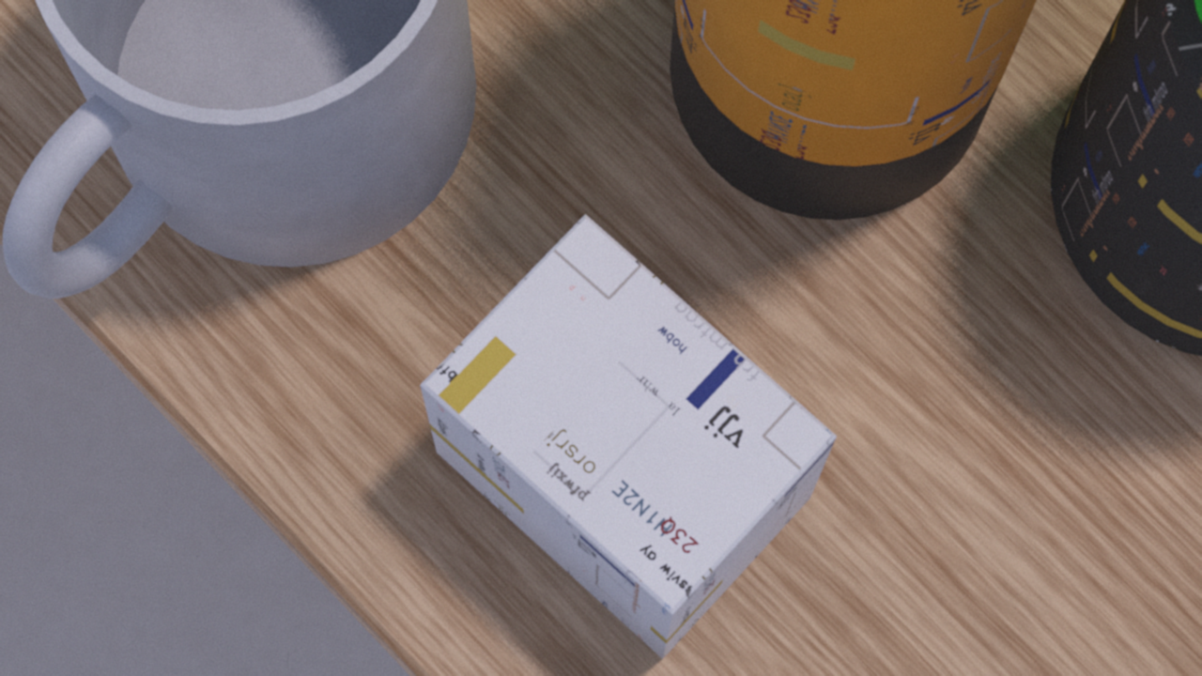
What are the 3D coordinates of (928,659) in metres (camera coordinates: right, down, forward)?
(0.073, 0.072, 0.590)

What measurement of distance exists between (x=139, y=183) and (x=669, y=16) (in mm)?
132

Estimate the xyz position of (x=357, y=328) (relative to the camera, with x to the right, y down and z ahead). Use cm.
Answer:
(-5.6, -0.2, 60.8)

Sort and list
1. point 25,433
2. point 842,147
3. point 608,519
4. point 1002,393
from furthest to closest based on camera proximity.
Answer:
point 25,433 > point 1002,393 > point 842,147 > point 608,519

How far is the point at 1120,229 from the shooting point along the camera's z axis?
566mm

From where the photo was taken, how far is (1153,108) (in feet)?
1.689

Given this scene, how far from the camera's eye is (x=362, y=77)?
51.9cm

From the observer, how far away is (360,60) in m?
0.620

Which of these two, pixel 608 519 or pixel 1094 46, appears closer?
pixel 608 519

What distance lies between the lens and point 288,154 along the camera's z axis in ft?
1.759

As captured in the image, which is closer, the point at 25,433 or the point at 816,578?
the point at 816,578

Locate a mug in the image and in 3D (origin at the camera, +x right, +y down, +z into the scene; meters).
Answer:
[250,161], at (-0.071, -0.036, 0.538)

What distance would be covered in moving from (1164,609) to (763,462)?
117 mm

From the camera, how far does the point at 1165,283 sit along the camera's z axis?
56.8cm

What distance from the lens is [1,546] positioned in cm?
152.5

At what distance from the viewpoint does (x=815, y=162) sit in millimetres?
578

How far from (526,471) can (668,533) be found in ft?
0.102

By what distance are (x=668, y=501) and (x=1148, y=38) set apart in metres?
0.131
